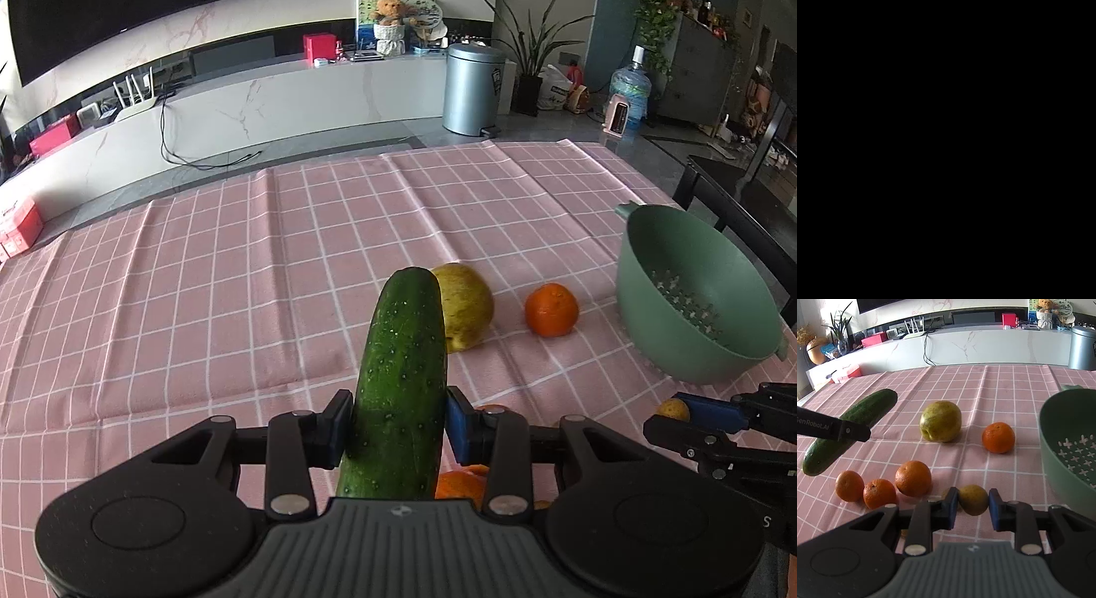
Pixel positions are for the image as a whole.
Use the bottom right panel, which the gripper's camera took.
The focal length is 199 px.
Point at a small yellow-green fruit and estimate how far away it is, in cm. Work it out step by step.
Position in the image: (973, 499)
Opposite edges: (972, 484), (974, 515)
Span in the image = sqrt((974 - 972)^2 + (515 - 484)^2) = 31 px
Actual span ≈ 2.3 cm
Distance from the camera = focal length * actual span / span in the image = 199 * 2.3 / 31 = 14.8 cm
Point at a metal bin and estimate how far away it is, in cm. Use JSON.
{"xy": [1085, 347], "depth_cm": 117.8}
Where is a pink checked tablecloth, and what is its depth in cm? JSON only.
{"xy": [1003, 387], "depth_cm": 43.5}
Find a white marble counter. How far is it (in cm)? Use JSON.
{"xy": [977, 345], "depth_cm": 153.6}
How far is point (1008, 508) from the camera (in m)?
0.10
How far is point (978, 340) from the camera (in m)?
1.50
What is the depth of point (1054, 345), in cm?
142.5
